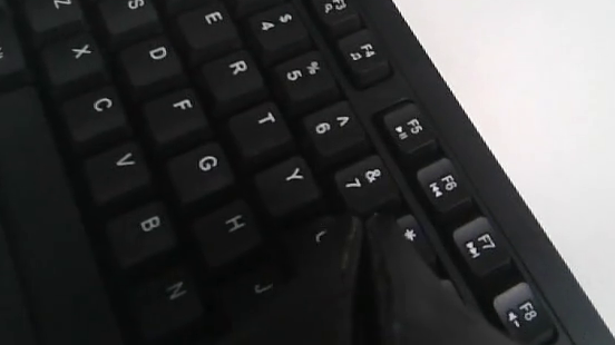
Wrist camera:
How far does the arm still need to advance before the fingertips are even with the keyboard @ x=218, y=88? The approach depth from the fingertips to the keyboard @ x=218, y=88 is about 2.0 in.
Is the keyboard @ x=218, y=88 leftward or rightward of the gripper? Compared with the jaws, the keyboard @ x=218, y=88 is off to the left.
